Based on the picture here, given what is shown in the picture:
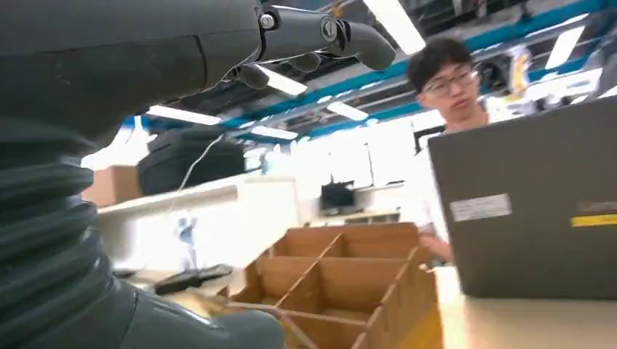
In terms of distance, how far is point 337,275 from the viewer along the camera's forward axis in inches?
13.17

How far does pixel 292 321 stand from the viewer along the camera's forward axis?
0.264 m

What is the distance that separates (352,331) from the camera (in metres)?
0.239

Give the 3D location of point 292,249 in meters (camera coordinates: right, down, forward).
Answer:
(-0.032, 0.094, 0.430)

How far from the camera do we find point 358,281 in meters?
0.322

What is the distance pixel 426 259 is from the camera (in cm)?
31.0

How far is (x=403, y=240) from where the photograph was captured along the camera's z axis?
339mm

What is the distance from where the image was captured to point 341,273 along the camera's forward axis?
0.332m

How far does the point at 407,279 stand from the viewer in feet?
0.896

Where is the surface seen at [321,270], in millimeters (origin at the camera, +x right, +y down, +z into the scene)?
(6, 99, 345)

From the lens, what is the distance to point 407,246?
337 mm
